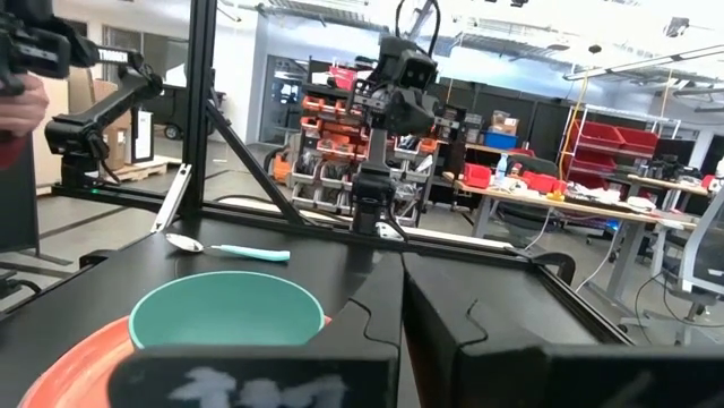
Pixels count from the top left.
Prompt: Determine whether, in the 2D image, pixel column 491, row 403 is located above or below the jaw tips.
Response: below

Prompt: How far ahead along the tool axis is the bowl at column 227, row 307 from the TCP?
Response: ~19.4 cm

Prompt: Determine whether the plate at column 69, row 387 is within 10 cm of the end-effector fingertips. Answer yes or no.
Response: no

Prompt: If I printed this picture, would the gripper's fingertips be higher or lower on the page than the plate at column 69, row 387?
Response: higher

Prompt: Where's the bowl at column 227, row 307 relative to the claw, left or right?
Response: left

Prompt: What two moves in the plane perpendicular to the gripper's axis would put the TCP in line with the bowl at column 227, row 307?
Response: left: 13.8 cm / down: 15.7 cm

